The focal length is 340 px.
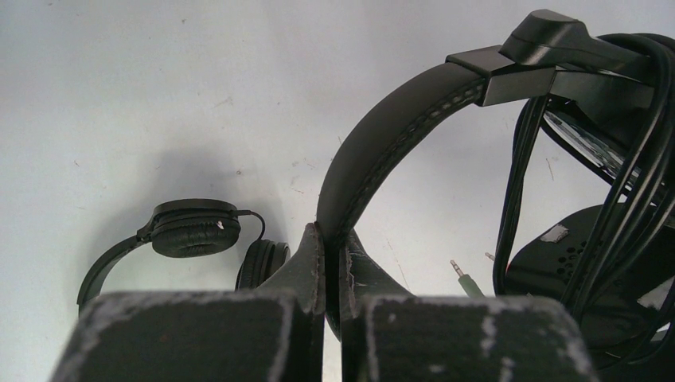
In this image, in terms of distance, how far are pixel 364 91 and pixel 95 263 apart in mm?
302

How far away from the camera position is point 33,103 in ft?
1.010

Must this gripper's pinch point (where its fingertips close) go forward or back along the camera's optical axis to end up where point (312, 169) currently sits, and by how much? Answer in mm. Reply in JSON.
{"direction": "forward", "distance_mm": 191}

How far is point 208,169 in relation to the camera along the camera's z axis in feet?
1.067

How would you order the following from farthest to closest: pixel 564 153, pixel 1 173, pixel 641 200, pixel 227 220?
pixel 564 153 → pixel 1 173 → pixel 227 220 → pixel 641 200

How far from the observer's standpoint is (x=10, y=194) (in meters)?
0.298

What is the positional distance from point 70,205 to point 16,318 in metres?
0.102

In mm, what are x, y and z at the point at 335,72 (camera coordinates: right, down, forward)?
(-5, -124, 354)

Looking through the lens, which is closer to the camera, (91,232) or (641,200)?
(641,200)

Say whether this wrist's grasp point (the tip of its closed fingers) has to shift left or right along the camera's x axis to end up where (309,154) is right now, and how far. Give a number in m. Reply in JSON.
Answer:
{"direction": "left", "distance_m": 0.028}

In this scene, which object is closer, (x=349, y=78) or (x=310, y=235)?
(x=310, y=235)

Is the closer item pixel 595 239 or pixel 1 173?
pixel 595 239

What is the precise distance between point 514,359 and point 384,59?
14.53 inches

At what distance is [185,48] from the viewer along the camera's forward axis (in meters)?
0.333

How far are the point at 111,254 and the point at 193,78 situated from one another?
17.6 cm

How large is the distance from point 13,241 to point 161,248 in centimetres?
15.0

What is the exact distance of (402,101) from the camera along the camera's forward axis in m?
0.104

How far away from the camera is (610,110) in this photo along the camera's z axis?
0.117 meters

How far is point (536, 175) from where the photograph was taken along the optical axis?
378 millimetres

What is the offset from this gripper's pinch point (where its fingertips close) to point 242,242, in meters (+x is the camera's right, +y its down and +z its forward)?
(-0.090, 0.030, 0.175)

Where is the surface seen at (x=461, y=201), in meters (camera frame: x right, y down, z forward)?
(0.128, 0.011, 0.362)

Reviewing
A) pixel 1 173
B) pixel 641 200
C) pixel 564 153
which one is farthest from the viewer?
pixel 564 153

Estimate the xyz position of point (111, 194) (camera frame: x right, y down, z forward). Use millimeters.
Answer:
(-209, 3, 310)

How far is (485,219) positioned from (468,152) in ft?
0.243

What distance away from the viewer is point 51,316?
0.294 metres

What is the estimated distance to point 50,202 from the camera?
302 millimetres

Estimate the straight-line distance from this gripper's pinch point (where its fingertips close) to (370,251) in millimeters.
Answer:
199
